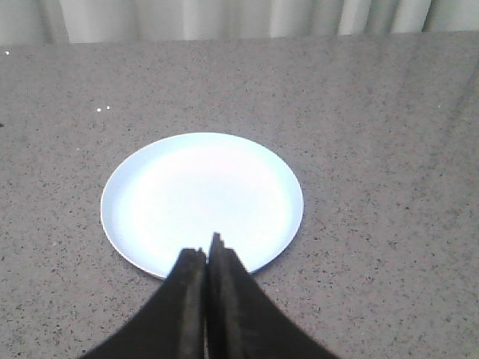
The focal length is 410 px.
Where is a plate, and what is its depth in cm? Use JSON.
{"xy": [187, 187], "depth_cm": 41.9}
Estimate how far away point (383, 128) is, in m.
0.475
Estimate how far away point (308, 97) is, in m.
0.525
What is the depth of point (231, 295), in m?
0.089
